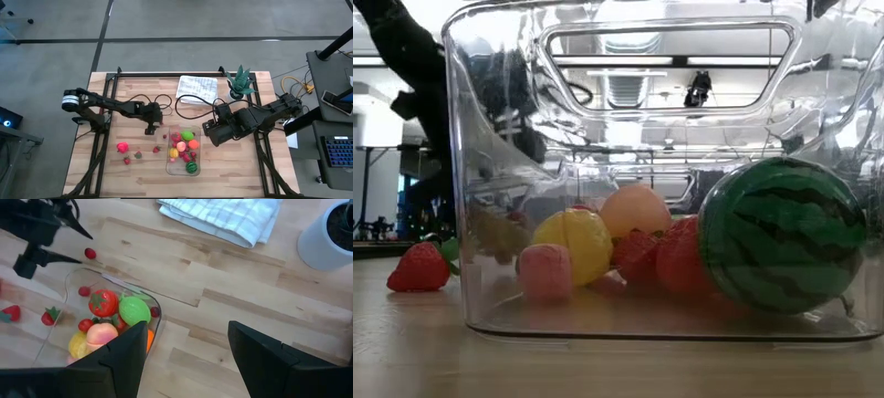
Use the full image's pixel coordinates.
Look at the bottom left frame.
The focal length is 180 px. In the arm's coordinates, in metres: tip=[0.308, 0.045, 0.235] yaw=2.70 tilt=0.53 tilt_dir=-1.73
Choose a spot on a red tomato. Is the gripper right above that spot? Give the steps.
Red tomato: pixel (103, 302)
Where the gripper would land: (201, 325)
Error right in the image: about -0.174 m
Error up in the image: about 0.040 m
Image right, in the arm's axes = (cos(yaw), sin(yaw)) = (cos(2.70), sin(2.70)) = (-0.904, 0.427)
Image up, in the arm's axes = (-sin(yaw), cos(yaw)) = (-0.427, -0.904)
Move = error right * image right + error up * image up = -0.174 * (-0.904, 0.427) + 0.040 * (-0.427, -0.904) = (0.140, -0.110) m
New position = tip + move = (0.308, 0.045) + (0.140, -0.110) = (0.448, -0.065) m
Length of the move = sqrt(0.140^2 + (-0.110)^2) = 0.178 m
Lined up (within 0.02 m)? 0.178 >= 0.02, so no
